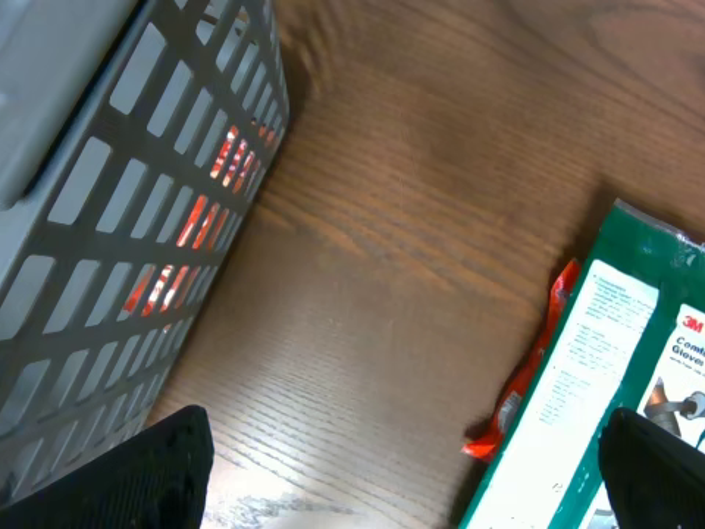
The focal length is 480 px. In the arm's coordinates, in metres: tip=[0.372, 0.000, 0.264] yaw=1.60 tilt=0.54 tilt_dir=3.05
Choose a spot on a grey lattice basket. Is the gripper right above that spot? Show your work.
Grey lattice basket: at (71, 274)
Going straight down, the gripper lands at: (376, 338)
Offset right in the picture: about -0.099 m
Offset up in the picture: about 0.034 m
Picture right, in the arm's axes = (cos(yaw), sin(yaw)) = (cos(1.60), sin(1.60)) = (-0.029, 1.000)
Picture up, in the arm's axes = (-sin(yaw), cos(yaw)) = (-1.000, -0.029)
Move = offset right * picture right + offset up * picture up = -0.099 * (-0.029, 1.000) + 0.034 * (-1.000, -0.029) = (-0.031, -0.100) m
Goal = tip + move = (0.372, 0.000) + (-0.031, -0.100) = (0.341, -0.100) m
Distance to move = sqrt((-0.031)^2 + (-0.100)^2) = 0.105 m
Lined up (within 0.02 m)? 0.105 >= 0.02, so no
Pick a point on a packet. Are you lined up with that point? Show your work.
Packet: at (671, 306)
Going straight down, the gripper lands at: (376, 338)
Offset right in the picture: about 0.204 m
Offset up in the picture: about 0.026 m
Picture right, in the arm's axes = (cos(yaw), sin(yaw)) = (cos(1.60), sin(1.60)) = (-0.029, 1.000)
Picture up, in the arm's axes = (-sin(yaw), cos(yaw)) = (-1.000, -0.029)
Move = offset right * picture right + offset up * picture up = 0.204 * (-0.029, 1.000) + 0.026 * (-1.000, -0.029) = (-0.032, 0.203) m
Goal = tip + move = (0.372, 0.000) + (-0.032, 0.203) = (0.340, 0.203) m
Distance to move = sqrt((-0.032)^2 + 0.203^2) = 0.206 m
Lined up (within 0.02 m)? 0.206 >= 0.02, so no
